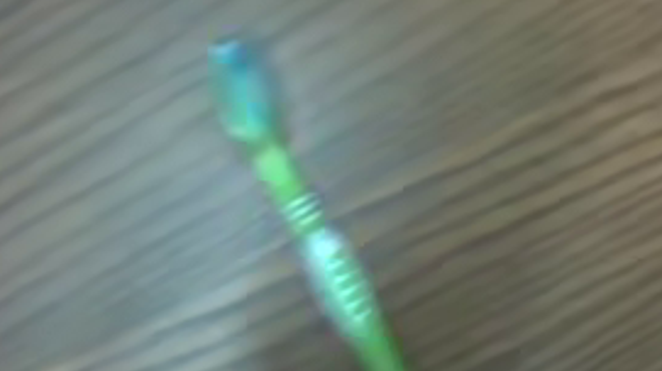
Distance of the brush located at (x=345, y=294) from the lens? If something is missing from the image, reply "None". around 0.259 m
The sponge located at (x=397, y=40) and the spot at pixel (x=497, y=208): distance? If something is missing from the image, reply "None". None
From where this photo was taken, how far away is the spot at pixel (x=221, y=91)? around 0.273 m
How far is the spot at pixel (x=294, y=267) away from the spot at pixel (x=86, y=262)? around 0.069 m
